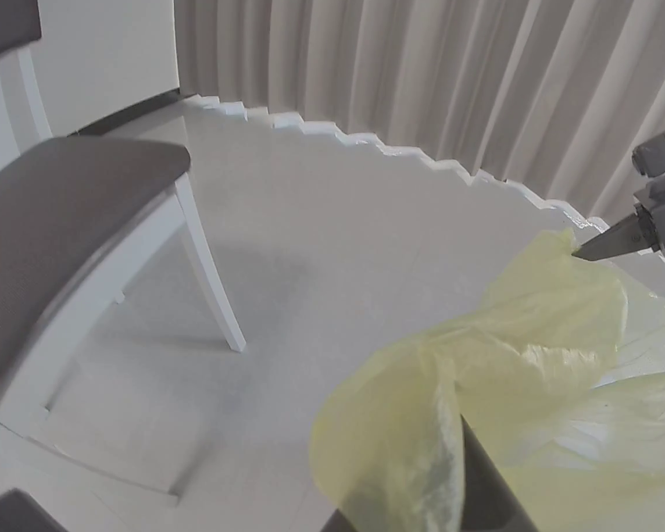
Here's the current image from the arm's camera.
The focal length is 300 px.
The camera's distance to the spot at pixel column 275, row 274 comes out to 815 mm.
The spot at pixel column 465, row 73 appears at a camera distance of 968 mm.
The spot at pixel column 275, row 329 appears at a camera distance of 701 mm.
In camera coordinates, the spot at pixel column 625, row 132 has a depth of 731 mm.
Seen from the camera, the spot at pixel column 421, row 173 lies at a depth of 1226 mm.
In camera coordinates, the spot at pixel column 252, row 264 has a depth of 839 mm.
